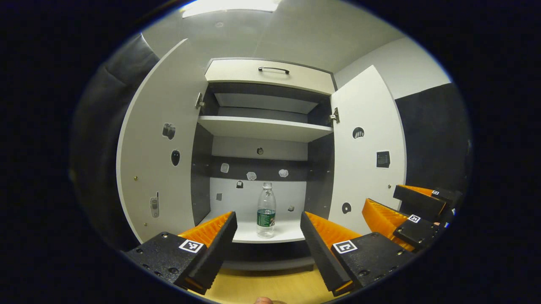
Estimate the camera's range to the dark handle located at [274, 69]. Measure in centimeters. Roughly is fine. Just the number.
40
The shelf board located at [264, 128] closer than the surface at [296, 157]?
Yes.
Give the depth of the surface at [204, 69] relative to the camera. Measure in centimeters. Roughly is fine. Just the number.
37
How much distance separates the camera from the surface at [296, 88] in centimeters? Roughly is fine. Just the number.
42
Which of the surface at [383, 169] and the surface at [247, 203] is at the front, depth-wise?
surface at [383, 169]
